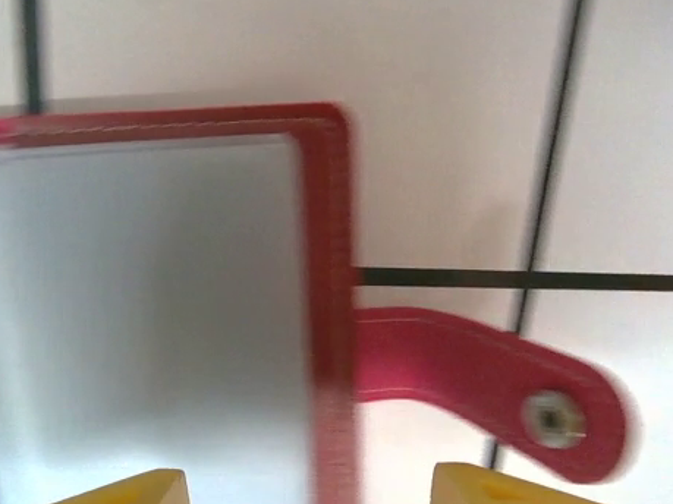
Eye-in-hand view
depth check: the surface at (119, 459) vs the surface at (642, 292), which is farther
surface at (642, 292)
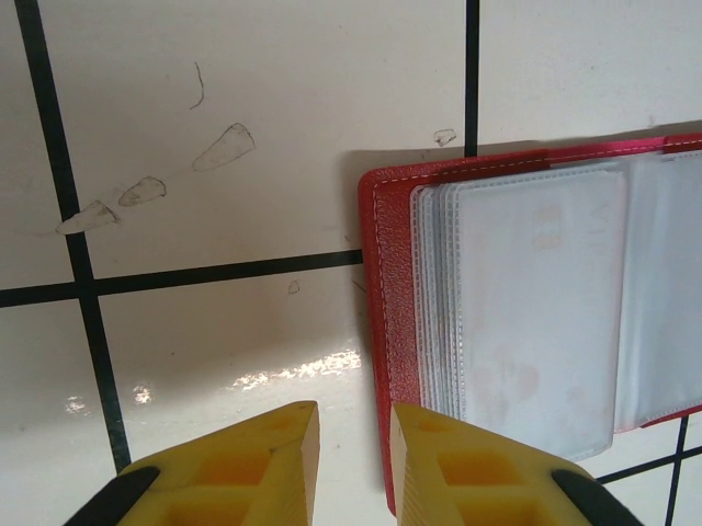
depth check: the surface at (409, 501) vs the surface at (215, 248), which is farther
surface at (215, 248)
